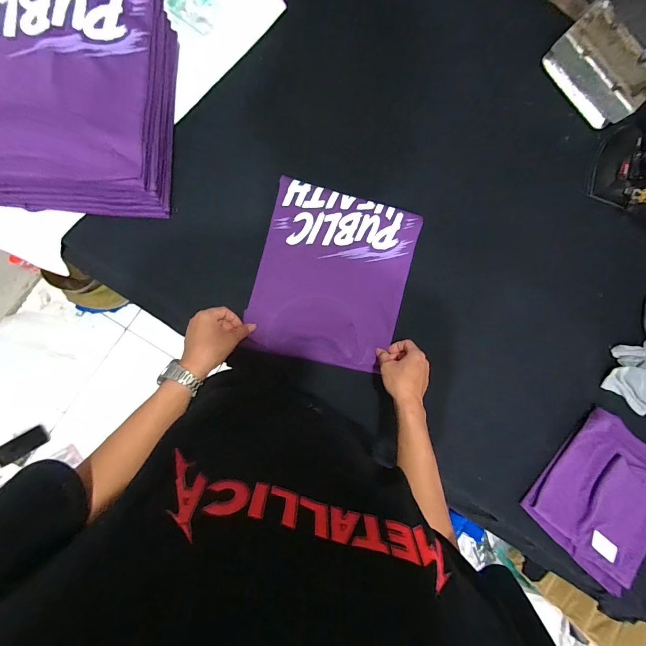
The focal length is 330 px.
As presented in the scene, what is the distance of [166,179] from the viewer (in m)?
0.541

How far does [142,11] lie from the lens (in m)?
0.473

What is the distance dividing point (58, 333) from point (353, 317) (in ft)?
4.140

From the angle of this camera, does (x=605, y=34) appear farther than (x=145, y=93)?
Yes

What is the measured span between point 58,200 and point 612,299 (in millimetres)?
1077

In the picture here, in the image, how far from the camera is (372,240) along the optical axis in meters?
0.604

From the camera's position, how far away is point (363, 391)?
64.0 cm

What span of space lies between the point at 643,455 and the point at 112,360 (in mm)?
1642

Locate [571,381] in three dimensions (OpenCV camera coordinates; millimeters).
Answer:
(547, 127, 698)

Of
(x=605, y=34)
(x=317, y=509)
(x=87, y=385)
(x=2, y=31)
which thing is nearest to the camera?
(x=317, y=509)

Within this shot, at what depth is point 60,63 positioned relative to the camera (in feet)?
1.459

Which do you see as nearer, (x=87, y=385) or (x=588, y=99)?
(x=588, y=99)

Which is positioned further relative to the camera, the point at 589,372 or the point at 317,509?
the point at 589,372

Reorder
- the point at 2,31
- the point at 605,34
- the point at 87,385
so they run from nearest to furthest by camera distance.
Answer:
1. the point at 2,31
2. the point at 605,34
3. the point at 87,385

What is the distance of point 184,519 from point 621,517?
865 millimetres

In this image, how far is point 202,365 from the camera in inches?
19.11

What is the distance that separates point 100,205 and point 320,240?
1.159ft

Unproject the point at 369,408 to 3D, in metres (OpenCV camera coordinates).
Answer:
(0.092, 0.162, 0.634)

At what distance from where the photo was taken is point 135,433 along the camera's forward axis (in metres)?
0.423

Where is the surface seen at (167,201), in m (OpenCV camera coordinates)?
(-0.262, -0.208, 0.556)

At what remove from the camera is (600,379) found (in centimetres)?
68.5

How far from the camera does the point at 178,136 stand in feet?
1.873

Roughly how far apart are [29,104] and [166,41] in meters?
0.232
